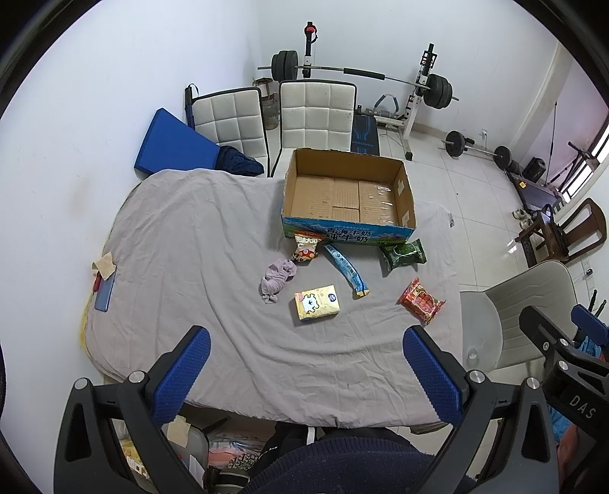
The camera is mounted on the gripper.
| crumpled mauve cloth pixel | (277, 279) |
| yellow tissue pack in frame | yes |
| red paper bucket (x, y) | red paper bucket not found |
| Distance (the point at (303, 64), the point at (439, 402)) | 211 cm |
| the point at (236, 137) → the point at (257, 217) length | 71 cm |
